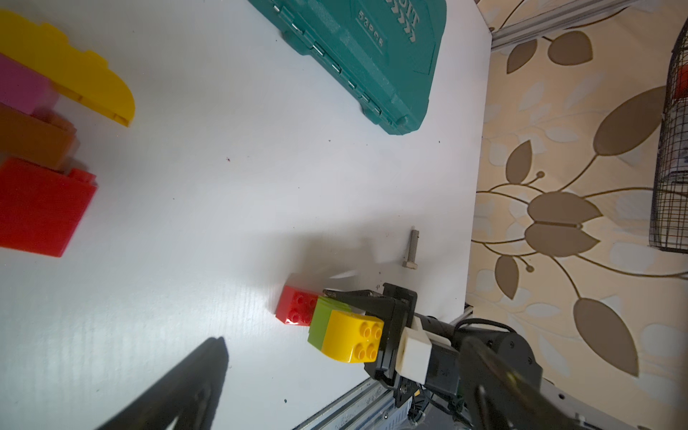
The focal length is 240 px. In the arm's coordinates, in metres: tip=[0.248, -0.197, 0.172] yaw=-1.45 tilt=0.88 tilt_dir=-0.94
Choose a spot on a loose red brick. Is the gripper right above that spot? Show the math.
Loose red brick: pixel (295, 306)
Going straight down, the gripper lands at: (209, 268)
Error right in the picture ≈ 0.072 m
Error up in the picture ≈ -0.049 m
Picture right, in the arm's axes = (cos(yaw), sin(yaw)) = (cos(-1.45), sin(-1.45)) = (0.121, -0.993)
Picture up, in the arm's axes = (-sin(yaw), cos(yaw)) = (0.993, 0.121)
Move = error right × picture right + error up × picture up = 0.072 × (0.121, -0.993) + (-0.049) × (0.993, 0.121) = (-0.040, -0.077) m
Target = tip + move = (0.248, -0.197) + (-0.040, -0.077) = (0.208, -0.274) m
Length of the move = √((-0.040)² + (-0.077)²) = 0.087 m
Lined up (within 0.02 m)? 0.087 ≥ 0.02, so no
